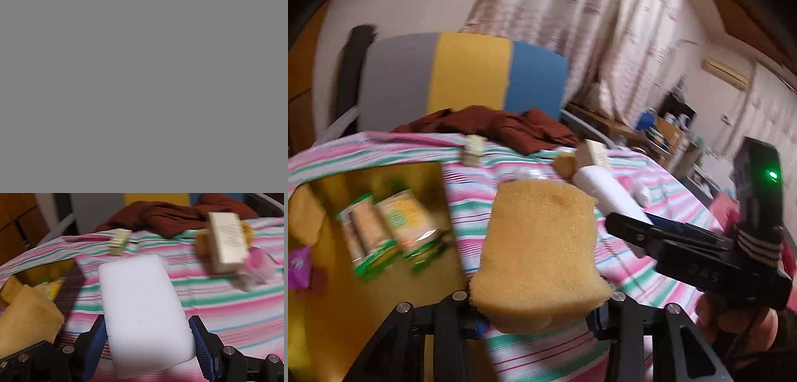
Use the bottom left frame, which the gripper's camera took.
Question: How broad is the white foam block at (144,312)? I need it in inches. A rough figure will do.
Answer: 2 in

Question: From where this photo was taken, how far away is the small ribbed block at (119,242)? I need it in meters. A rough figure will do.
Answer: 0.35 m

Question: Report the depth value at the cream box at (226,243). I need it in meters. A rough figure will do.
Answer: 0.23 m

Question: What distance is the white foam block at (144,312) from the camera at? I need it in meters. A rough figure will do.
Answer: 0.11 m

